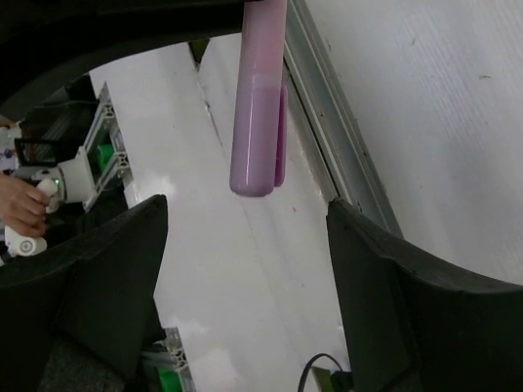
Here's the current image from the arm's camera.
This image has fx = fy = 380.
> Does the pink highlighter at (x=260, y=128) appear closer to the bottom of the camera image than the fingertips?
No.
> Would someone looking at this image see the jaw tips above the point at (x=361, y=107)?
No.
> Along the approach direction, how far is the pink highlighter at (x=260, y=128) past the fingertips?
0.6 inches in the pointing direction.
